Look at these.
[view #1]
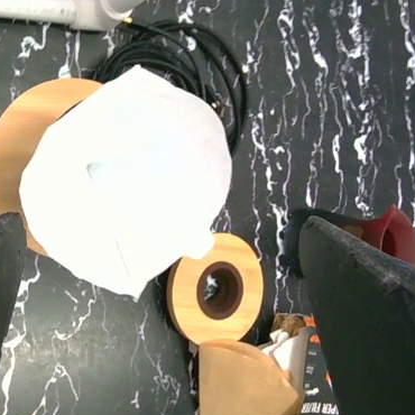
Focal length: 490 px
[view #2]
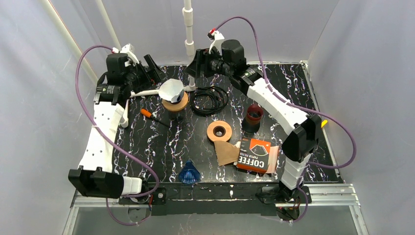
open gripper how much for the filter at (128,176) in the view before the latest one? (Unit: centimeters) I'd say 11.1 cm.
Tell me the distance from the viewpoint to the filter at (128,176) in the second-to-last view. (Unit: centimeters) About 23.5 cm from the camera.
